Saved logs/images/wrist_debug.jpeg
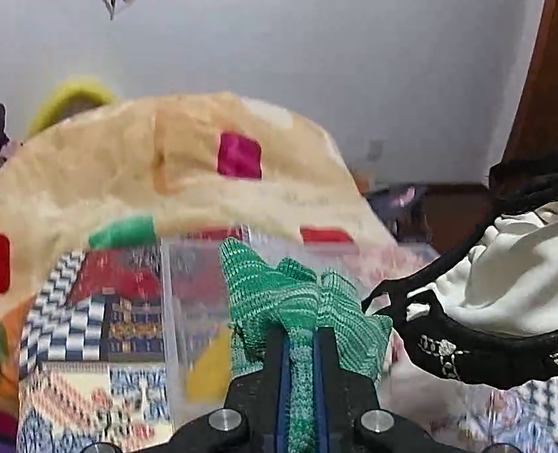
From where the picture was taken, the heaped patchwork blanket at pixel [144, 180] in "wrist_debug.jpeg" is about 65.2 centimeters away.
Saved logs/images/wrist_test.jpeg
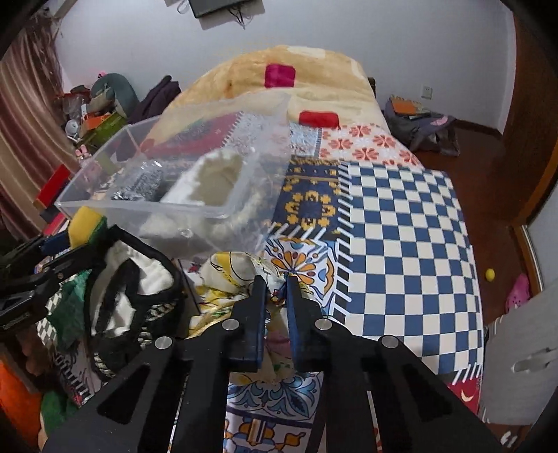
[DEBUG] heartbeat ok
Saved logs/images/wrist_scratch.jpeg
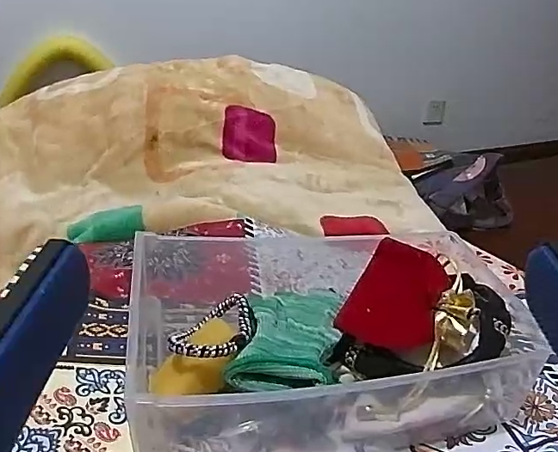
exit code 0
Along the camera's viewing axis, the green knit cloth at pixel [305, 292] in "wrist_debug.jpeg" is 14.2 centimeters out.
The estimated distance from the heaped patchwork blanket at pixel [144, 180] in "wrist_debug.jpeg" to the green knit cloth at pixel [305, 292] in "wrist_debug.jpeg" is 56.9 centimeters.
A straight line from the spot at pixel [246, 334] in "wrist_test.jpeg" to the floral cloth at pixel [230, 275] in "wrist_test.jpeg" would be 4.7 centimeters long.
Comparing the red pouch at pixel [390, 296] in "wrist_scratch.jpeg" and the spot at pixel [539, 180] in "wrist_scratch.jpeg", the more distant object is the spot at pixel [539, 180] in "wrist_scratch.jpeg".
